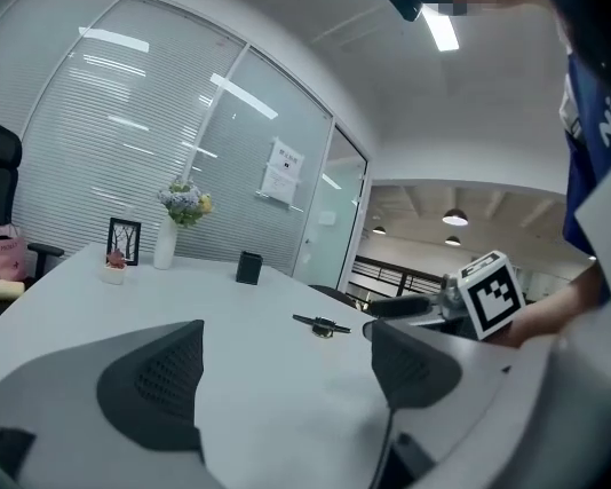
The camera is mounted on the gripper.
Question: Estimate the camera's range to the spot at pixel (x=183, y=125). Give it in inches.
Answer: 29.0 in

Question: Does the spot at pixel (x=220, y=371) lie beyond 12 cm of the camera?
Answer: yes

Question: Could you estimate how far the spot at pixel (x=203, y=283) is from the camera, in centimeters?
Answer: 52.0 cm

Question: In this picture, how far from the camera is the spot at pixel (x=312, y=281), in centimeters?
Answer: 192.6 cm

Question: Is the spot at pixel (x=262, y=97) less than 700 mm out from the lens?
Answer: no

